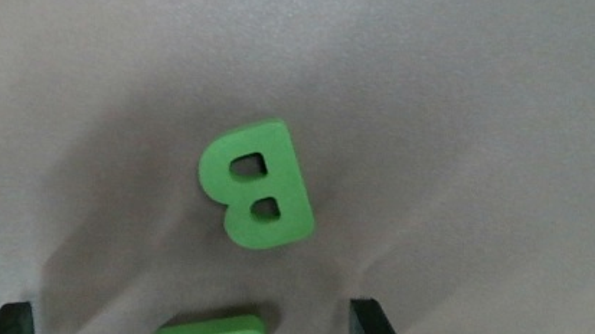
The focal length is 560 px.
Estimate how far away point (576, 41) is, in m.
0.14
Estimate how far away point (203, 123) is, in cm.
14.7
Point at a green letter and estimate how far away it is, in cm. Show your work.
Location: (265, 138)
Edge pixels: (236, 130), (271, 246)
Apparent size = sqrt((271 - 236)**2 + (246 - 130)**2) = 121 px
Physical size ~ 3.1 cm
Depth = focal length * physical size / apparent size = 560 * 3.1 / 121 = 14.3 cm
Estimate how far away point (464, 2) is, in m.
0.14
